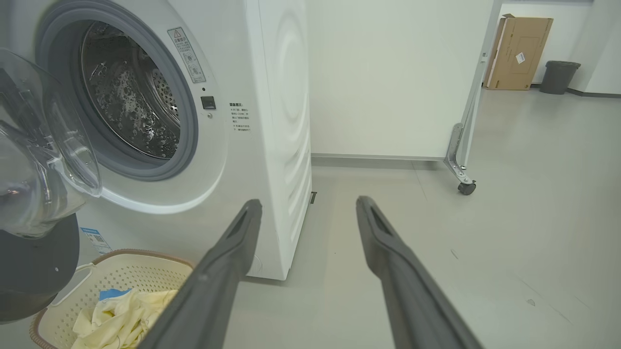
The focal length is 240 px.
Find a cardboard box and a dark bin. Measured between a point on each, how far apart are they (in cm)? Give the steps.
Cardboard box: pixel (522, 32), depth ≈ 217.7 cm
Dark bin: pixel (561, 69), depth ≈ 221.7 cm
Offset across the image ≈ 53.9 cm
Depth offset = 221.7 - 217.7 = 4.0 cm
Distance = √(offset across the image² + depth offset²) = √(53.9² + 4.0²) = 54.0 cm
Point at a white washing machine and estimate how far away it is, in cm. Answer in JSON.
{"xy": [180, 71], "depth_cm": 38.7}
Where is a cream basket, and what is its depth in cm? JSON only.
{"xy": [145, 270], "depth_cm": 57.9}
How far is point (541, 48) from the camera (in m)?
2.225
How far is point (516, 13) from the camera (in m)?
2.189
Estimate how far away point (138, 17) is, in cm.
35.2
